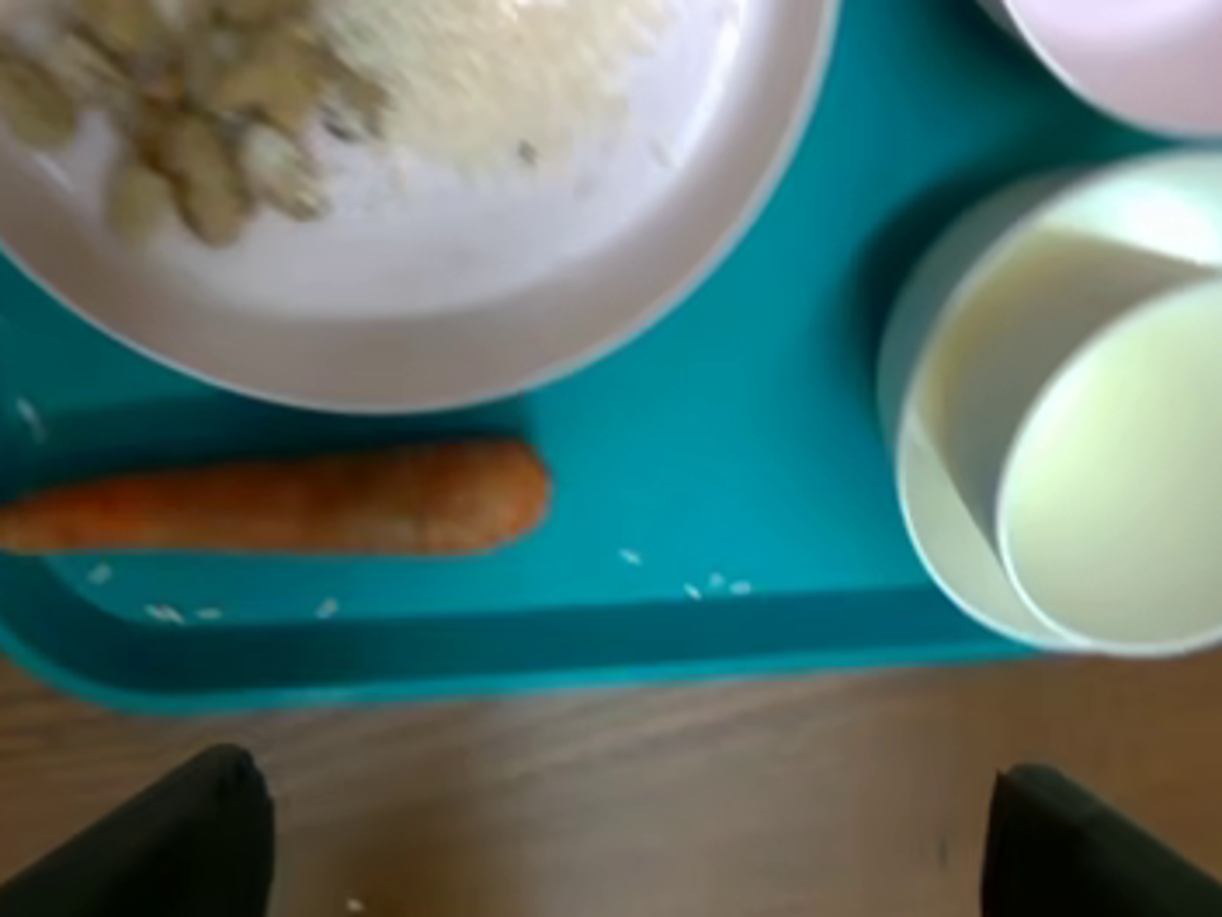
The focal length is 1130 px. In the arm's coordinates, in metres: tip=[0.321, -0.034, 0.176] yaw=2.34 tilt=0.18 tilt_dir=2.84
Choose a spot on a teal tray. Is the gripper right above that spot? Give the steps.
Teal tray: at (709, 442)
Where the gripper would land: (507, 277)
Gap right in the image ≈ 0.050 m
Gap up in the image ≈ -0.047 m
Image right, in the arm's axes = (cos(yaw), sin(yaw)) = (cos(2.34), sin(2.34)) = (-0.696, 0.718)
Image up, in the arm's axes = (-sin(yaw), cos(yaw)) = (-0.718, -0.696)
Move = gap right × image right + gap up × image up = 0.050 × (-0.696, 0.718) + (-0.047) × (-0.718, -0.696) = (-0.001, 0.069) m
Target = tip + move = (0.321, -0.034) + (-0.001, 0.069) = (0.320, 0.035) m
Length of the move = √((-0.001)² + 0.069²) = 0.069 m
Lined up (within 0.02 m)? 0.069 ≥ 0.02, so no
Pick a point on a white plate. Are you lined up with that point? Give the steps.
White plate: at (414, 303)
Where the gripper would land: (507, 277)
Gap right in the image ≈ -0.022 m
Gap up in the image ≈ -0.005 m
Image right, in the arm's axes = (cos(yaw), sin(yaw)) = (cos(2.34), sin(2.34)) = (-0.696, 0.718)
Image up, in the arm's axes = (-sin(yaw), cos(yaw)) = (-0.718, -0.696)
Move = gap right × image right + gap up × image up = -0.022 × (-0.696, 0.718) + (-0.005) × (-0.718, -0.696) = (0.019, -0.012) m
Target = tip + move = (0.321, -0.034) + (0.019, -0.012) = (0.340, -0.046) m
Length of the move = √(0.019² + (-0.012)²) = 0.022 m
Lined up (within 0.02 m)? 0.022 ≥ 0.02, so no
